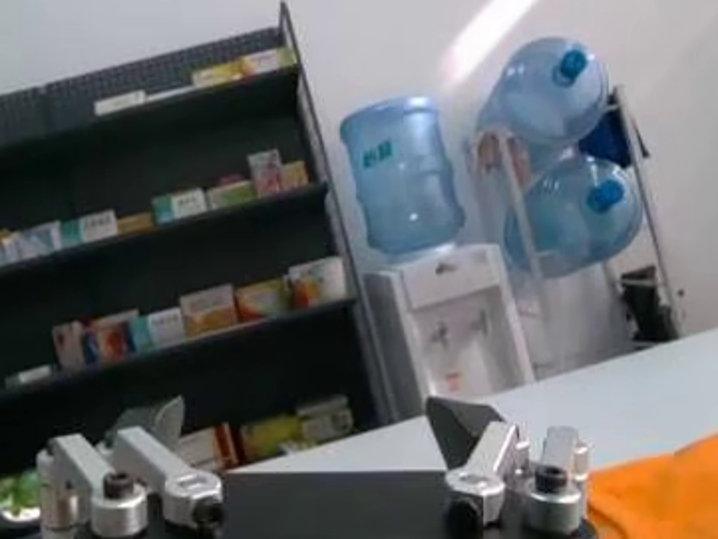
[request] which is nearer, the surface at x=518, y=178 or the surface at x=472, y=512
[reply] The surface at x=472, y=512
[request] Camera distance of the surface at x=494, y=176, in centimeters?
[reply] About 185 cm
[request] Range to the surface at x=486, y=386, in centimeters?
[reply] About 174 cm
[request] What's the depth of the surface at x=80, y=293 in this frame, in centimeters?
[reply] About 187 cm
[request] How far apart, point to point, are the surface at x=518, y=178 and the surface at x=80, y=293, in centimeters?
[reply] About 129 cm
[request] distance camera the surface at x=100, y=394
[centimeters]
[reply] About 187 cm
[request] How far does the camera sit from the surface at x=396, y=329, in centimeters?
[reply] About 171 cm
